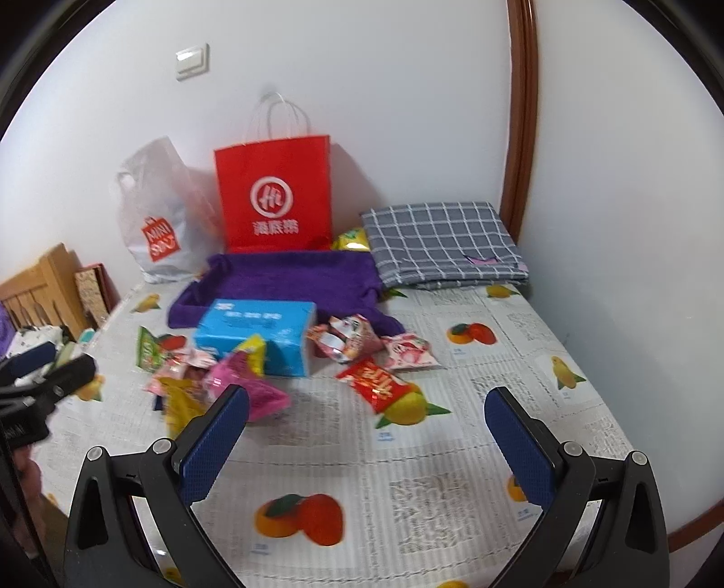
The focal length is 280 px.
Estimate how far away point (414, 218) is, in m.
0.60
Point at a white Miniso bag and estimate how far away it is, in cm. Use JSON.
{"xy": [169, 225], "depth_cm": 45.7}
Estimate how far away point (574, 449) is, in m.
0.06
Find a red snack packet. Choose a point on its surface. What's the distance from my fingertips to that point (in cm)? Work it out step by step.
Where the fingertips would meet: pixel (369, 385), depth: about 12.9 cm
Red snack packet: pixel (375, 384), depth: about 30.4 cm
Forward = object depth - fingertip depth = 30.4 - 12.9 = 17.5 cm
Right of the fingertips: about 0.8 cm
Down from the fingertips: about 4.9 cm
Total distance = sqrt(forward^2 + right^2 + down^2) = sqrt(17.5^2 + 0.8^2 + 4.9^2) = 18.2 cm
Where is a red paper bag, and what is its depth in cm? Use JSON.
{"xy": [272, 184], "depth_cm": 48.2}
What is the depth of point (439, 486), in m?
0.22
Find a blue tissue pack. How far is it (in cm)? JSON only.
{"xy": [283, 323], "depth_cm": 33.0}
